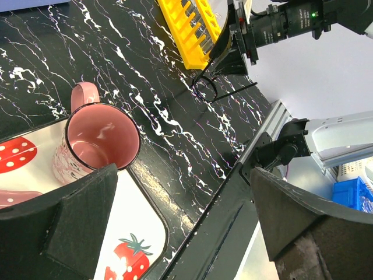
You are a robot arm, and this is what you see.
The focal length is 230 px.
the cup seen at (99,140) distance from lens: 34.3 cm
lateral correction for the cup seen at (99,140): left
